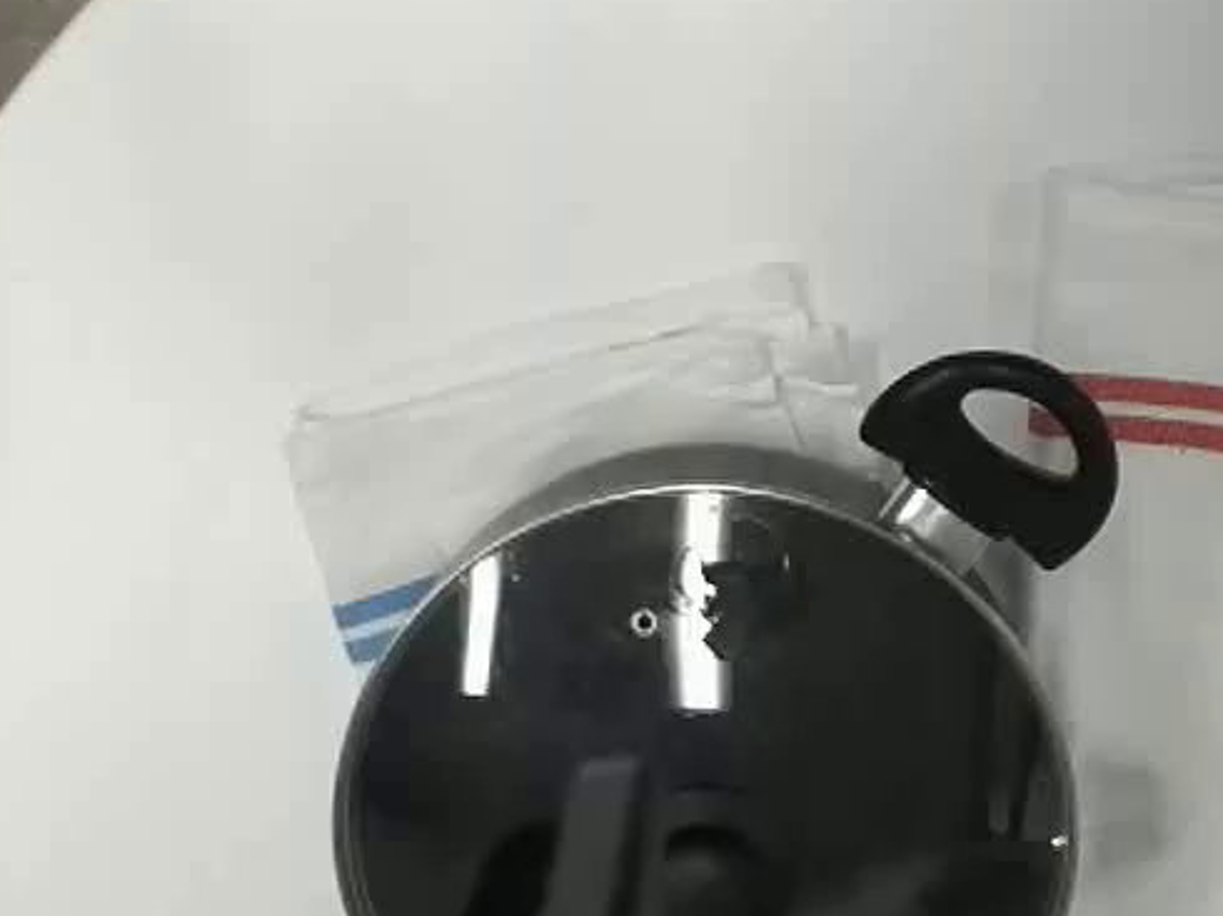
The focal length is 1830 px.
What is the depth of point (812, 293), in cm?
67.5
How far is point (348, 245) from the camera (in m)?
0.668
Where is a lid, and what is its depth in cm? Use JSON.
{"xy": [702, 630], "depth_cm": 60.8}
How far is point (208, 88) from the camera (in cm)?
65.1
